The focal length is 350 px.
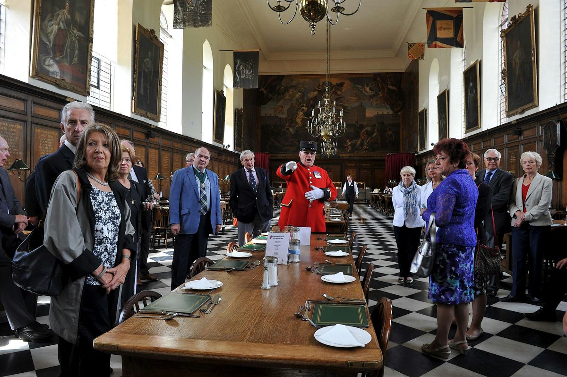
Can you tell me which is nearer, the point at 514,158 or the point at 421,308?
the point at 421,308

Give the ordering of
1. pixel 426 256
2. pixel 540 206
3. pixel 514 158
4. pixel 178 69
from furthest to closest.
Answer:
pixel 178 69 → pixel 514 158 → pixel 540 206 → pixel 426 256

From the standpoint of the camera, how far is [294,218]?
381 centimetres

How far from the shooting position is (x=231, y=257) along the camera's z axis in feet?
8.96

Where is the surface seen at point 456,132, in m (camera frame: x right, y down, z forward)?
(6.73, -2.16, 13.49)

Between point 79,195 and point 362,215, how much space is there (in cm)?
1400

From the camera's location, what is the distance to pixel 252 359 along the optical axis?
1154 mm

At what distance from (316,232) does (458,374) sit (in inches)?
77.3

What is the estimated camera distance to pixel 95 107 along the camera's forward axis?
25.5ft

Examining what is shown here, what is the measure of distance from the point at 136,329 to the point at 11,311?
2252mm

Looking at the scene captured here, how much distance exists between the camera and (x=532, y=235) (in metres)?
3.89

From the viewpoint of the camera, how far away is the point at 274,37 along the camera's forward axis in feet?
66.5

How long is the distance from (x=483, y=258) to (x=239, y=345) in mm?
2631

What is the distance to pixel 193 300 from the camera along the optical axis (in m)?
1.71

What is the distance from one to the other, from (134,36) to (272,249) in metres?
8.95

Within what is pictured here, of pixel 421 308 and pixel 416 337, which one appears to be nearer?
pixel 416 337

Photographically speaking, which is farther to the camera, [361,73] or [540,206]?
[361,73]

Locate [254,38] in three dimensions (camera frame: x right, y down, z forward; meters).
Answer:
(-1.64, -8.66, 19.98)

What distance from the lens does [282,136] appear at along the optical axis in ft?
77.6

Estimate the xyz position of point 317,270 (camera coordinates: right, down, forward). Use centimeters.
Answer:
(23, 54, 229)

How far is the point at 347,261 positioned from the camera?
265cm

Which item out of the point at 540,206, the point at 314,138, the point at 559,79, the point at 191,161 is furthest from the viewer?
the point at 314,138

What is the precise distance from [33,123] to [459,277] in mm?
7177
